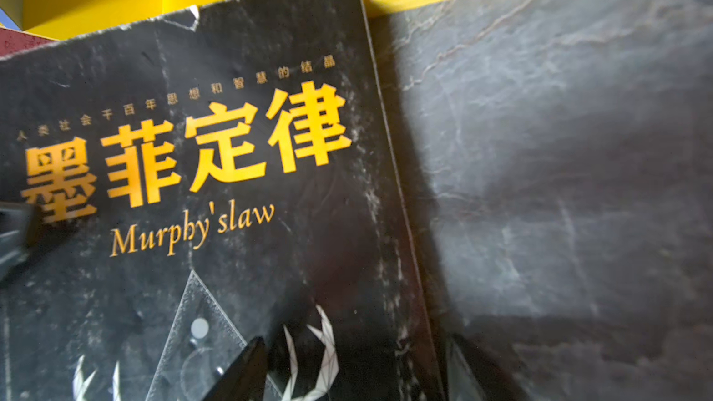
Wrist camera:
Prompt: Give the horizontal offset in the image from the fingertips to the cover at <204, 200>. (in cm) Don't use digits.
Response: Left by five centimetres.

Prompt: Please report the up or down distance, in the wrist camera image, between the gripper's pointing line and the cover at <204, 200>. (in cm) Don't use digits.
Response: Up by three centimetres.

